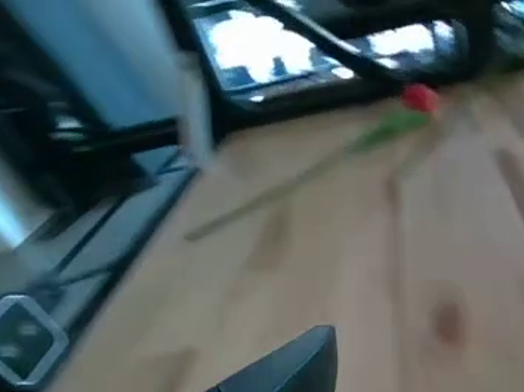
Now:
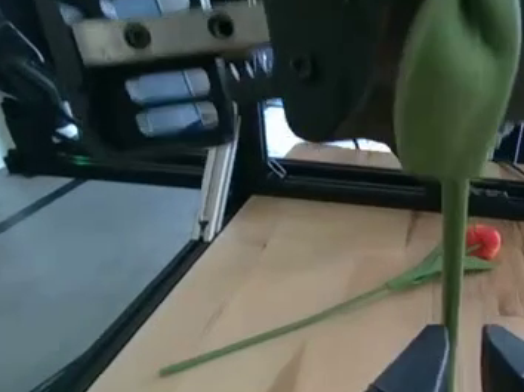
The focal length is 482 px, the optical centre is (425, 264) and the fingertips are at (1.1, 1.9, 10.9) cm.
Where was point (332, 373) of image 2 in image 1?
[311, 219]
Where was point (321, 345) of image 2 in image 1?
[301, 203]
